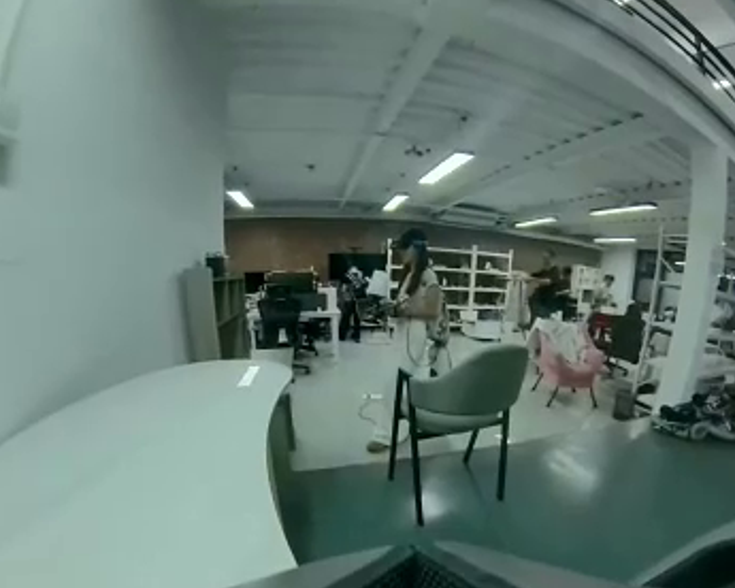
Q1. Work out how far pixel (442, 444) is from the camera's viewpoint. Reply in plain English.
A1. That's 1.89 m.

Q2. Guess how far pixel (275, 280) is from the lens. Reply in plain English.
A2. It's roughly 4.22 m from the lens.

Q3. How far back from the lens is pixel (186, 329)? Reply in plain English.
A3. Close to 1.50 m.

Q4. Tell me the distance from the viewpoint to pixel (433, 209). Reply in plain English.
A4. About 5.55 m from the camera.

Q5. Please report the distance between the lens and pixel (491, 99). Reply in plain English.
A5. Around 2.80 m.

